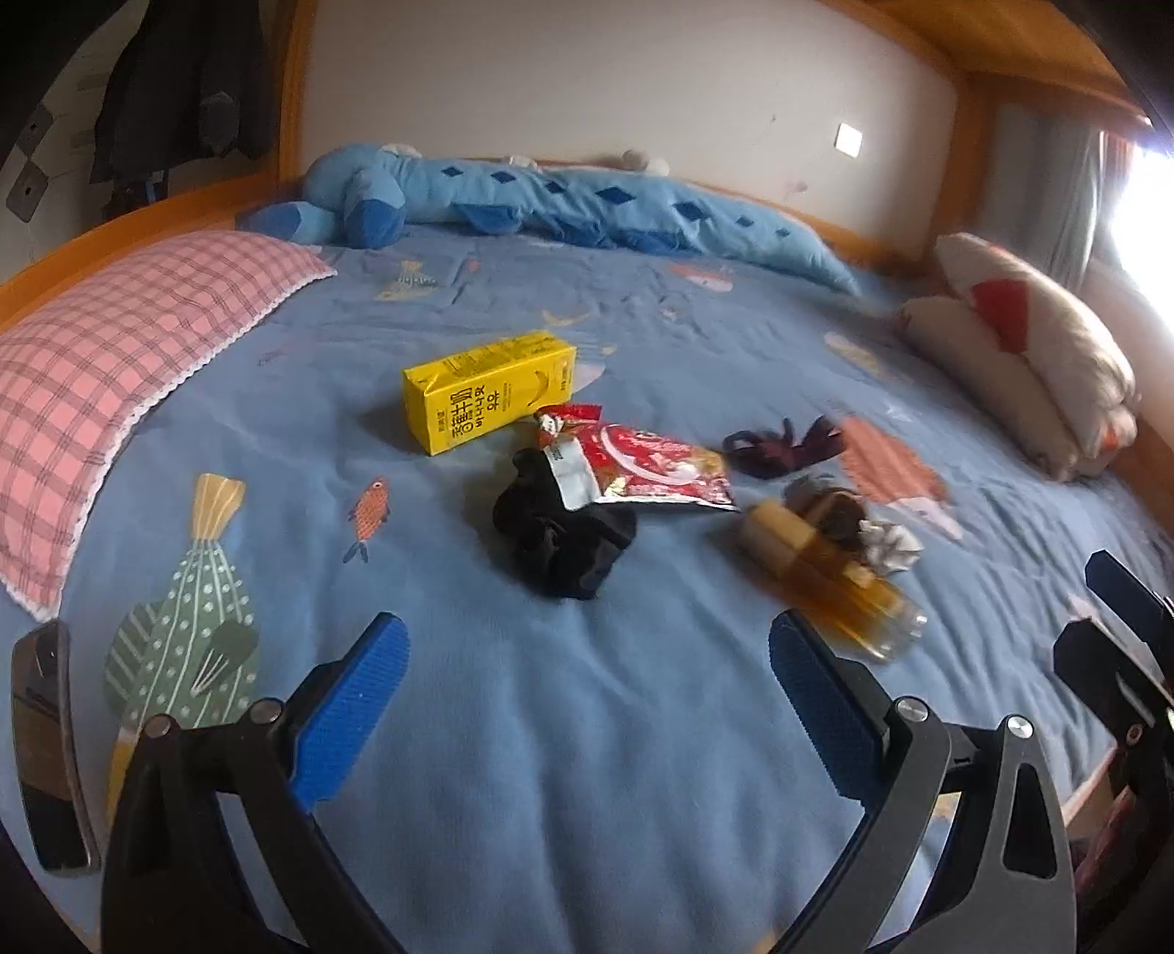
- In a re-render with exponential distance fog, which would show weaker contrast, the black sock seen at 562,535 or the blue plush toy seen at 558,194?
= the blue plush toy
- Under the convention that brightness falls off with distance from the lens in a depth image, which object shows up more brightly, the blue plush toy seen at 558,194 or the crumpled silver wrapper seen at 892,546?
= the crumpled silver wrapper
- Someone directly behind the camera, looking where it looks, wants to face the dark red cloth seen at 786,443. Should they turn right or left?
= right
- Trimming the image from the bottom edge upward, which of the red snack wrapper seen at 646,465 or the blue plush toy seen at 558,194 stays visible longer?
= the blue plush toy
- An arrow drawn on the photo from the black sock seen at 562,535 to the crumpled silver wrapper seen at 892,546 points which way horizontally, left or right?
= right
